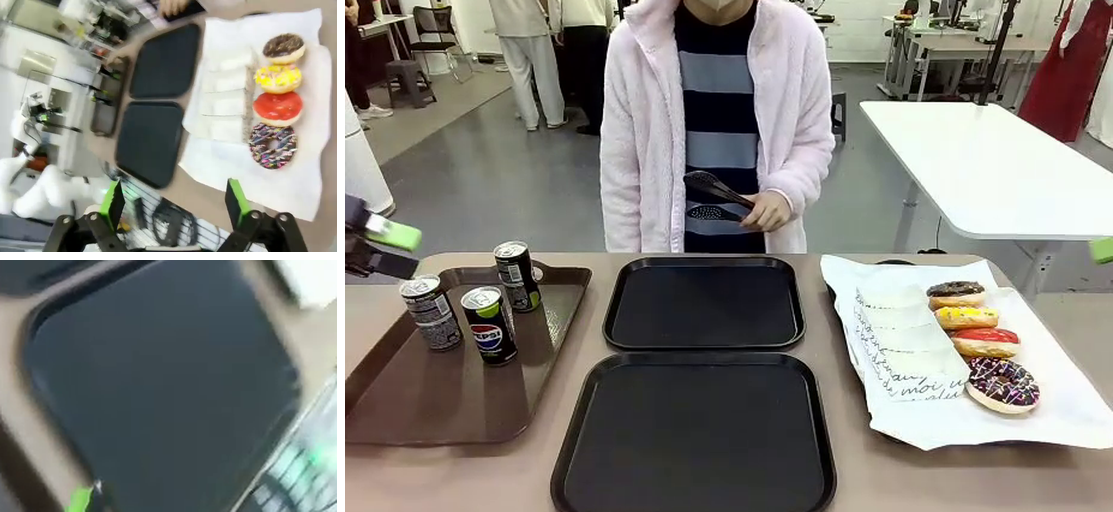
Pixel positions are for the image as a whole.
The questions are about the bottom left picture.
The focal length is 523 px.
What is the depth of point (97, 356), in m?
0.472
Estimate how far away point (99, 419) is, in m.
0.450
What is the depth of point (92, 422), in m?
0.442
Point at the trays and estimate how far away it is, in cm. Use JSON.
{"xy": [159, 387], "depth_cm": 51.2}
